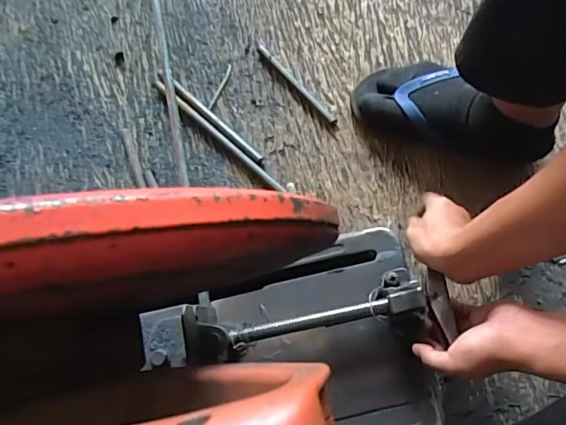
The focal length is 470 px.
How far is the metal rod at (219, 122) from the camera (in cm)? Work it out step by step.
Edge pixels: (173, 85), (262, 161)
Actual size ≈ 16.0 cm
Apparent size = √((262 - 173)² + (161 - 85)²) = 117 px
Depth = focal length · actual size / apparent size = 470 · 16.0 / 117 = 64.3 cm
